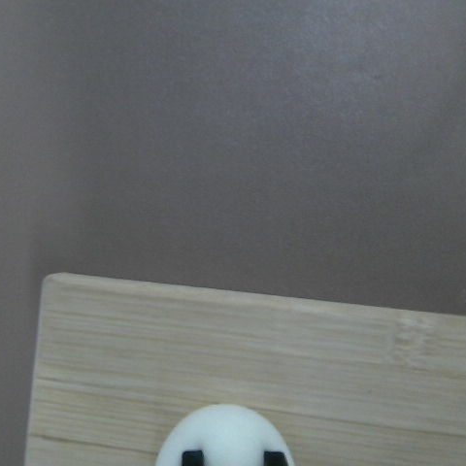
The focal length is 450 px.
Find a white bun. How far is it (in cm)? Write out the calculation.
Location: (226, 427)
Opposite edges: (168, 434), (281, 434)
Size in pixels = 281 − 168 = 113 px
Physical size ≈ 4.1 cm
Depth = focal length × physical size / size in pixels = 450 × 4.1 / 113 = 16.3 cm
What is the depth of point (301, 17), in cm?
19.2
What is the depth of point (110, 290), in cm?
18.0
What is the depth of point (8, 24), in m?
0.20
